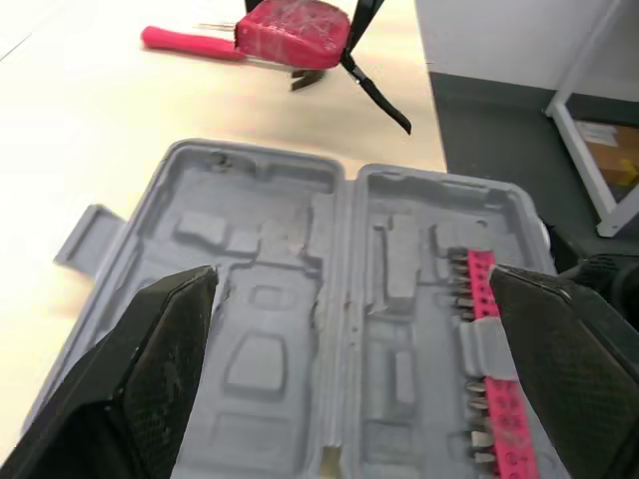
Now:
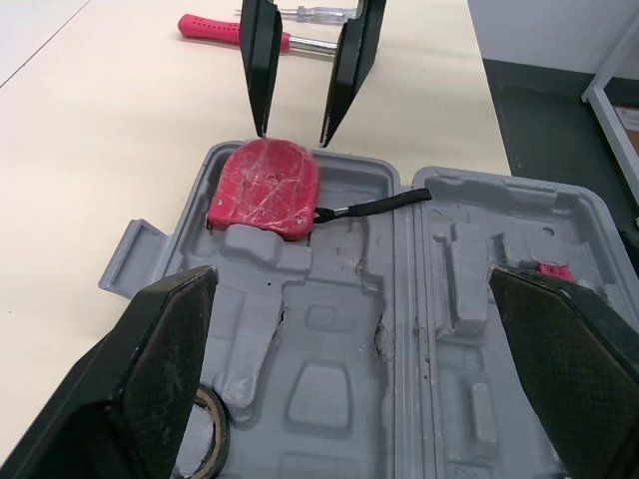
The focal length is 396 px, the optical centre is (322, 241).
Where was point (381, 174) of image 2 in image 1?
[328, 170]
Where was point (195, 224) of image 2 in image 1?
[152, 211]
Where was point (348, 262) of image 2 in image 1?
[293, 248]
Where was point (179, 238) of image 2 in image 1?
[135, 223]
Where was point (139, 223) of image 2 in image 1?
[96, 207]
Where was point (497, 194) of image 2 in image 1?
[435, 189]
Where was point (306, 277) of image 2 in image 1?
[253, 261]
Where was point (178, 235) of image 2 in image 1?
[134, 220]
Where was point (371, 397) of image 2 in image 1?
[305, 366]
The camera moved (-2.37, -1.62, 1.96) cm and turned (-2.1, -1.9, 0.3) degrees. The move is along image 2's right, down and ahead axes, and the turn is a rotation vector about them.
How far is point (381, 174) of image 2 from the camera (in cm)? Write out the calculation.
Match in image 1: (328, 170)
Lens distortion: small
Without the rotation = (328, 170) rotated by (2.1, 1.9, -0.3) degrees = (341, 155)
Shift in x = 341 − 381 = -40 px
Pixels from centre = 341 − 322 = 19 px
Depth = (focal length × move right − pixels from centre × move ahead) / shift = (396 × (-2.37) − 19 × 1.96) / (-40) = (-938.52 − 37.24) / (-40) = -975.76 / (-40) = 24.4 cm
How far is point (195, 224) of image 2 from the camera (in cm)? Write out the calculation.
Match in image 1: (152, 211)
Lens distortion: small
Without the rotation = (152, 211) rotated by (2.1, 1.9, -0.3) degrees = (167, 198)
Shift in x = 167 − 195 = -28 px
Pixels from centre = 167 − 322 = -155 px
Depth = (focal length × move right − pixels from centre × move ahead) / shift = (396 × (-2.37) − (-155) × 1.96) / (-28) = (-938.52 − (-303.8)) / (-28) = -634.72 / (-28) = 22.7 cm
